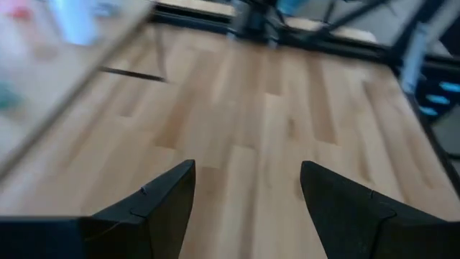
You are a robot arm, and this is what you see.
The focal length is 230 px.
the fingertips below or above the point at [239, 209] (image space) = above
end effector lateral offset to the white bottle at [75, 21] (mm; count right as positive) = -173
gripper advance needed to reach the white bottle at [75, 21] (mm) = 168
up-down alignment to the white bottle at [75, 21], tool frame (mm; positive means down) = -82
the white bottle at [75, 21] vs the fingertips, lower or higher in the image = higher
